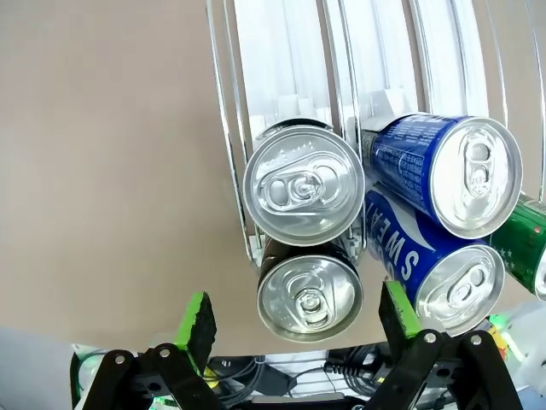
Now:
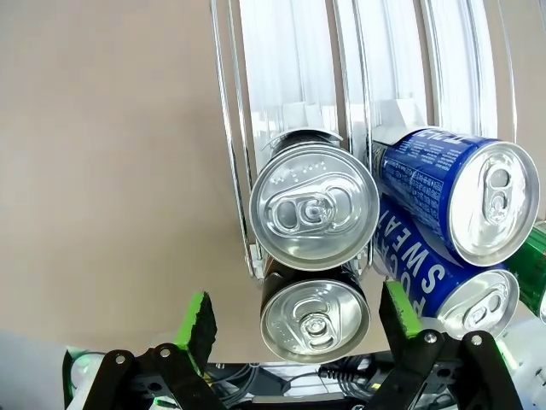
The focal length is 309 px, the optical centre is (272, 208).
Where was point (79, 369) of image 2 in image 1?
[86, 371]
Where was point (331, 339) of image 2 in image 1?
[326, 316]
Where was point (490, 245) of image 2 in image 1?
[474, 219]
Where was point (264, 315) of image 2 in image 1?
[260, 291]
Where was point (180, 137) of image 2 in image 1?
[181, 133]
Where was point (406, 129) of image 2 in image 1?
[394, 116]
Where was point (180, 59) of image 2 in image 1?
[179, 59]
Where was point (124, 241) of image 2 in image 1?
[129, 236]
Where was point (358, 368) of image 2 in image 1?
[364, 363]
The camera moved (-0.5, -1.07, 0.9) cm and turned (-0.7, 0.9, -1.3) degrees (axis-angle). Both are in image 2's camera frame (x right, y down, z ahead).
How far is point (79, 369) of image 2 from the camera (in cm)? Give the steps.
Match in image 1: (86, 371)
Lens distortion: too large to triangulate
Depth by eye: about 47.9 cm
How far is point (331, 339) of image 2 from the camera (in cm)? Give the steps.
Match in image 1: (326, 316)
Lens distortion: too large to triangulate
Depth by eye: about 14.1 cm
